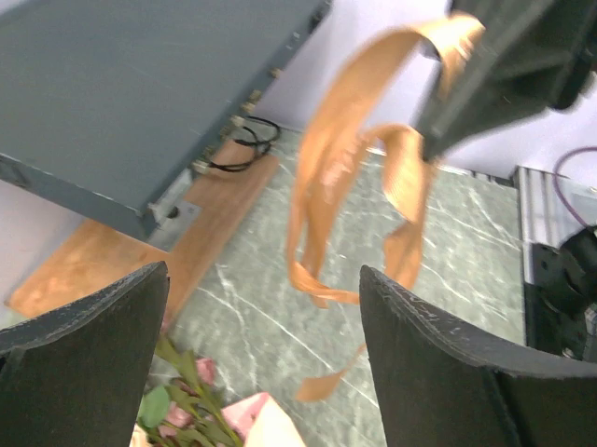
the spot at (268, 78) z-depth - 424 millimeters
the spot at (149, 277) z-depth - 128 millimeters
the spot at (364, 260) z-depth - 646 millimeters
